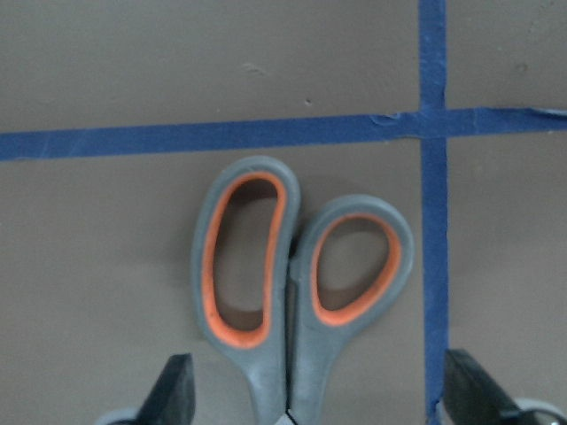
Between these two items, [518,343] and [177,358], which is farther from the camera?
[518,343]

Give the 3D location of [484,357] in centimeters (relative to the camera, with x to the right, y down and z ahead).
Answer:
(7.9, 5.7, 16.3)

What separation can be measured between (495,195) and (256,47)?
4.07 inches

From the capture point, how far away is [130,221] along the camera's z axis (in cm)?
15.1

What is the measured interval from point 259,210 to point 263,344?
0.165 feet

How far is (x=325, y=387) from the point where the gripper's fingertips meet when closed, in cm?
1.2

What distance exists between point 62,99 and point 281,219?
0.088 metres

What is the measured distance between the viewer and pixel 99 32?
143mm

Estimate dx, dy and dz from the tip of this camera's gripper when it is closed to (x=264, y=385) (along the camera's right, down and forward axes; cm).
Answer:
(-2.0, 0.8, -0.3)

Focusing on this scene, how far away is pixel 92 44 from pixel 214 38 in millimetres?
43

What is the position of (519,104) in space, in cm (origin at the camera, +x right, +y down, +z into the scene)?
(8.6, -4.0, 15.0)

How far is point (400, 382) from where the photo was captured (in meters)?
0.163

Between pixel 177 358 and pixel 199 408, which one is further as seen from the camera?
pixel 199 408

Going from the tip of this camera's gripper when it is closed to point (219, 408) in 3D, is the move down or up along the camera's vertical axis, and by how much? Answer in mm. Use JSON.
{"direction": "down", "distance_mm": 19}

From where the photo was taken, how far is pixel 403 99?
14.9cm

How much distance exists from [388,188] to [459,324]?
6.1 centimetres

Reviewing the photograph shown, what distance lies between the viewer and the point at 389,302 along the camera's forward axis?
0.514 ft

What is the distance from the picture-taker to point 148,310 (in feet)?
0.512

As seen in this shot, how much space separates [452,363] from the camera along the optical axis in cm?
13.8

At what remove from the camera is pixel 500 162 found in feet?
0.501

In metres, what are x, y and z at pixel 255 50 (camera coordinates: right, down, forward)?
(-0.010, -0.057, 0.145)

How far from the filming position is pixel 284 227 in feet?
0.494

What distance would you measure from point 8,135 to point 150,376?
10.3 cm

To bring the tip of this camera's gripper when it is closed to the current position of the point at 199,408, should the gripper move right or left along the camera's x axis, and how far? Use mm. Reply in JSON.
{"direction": "left", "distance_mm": 46}
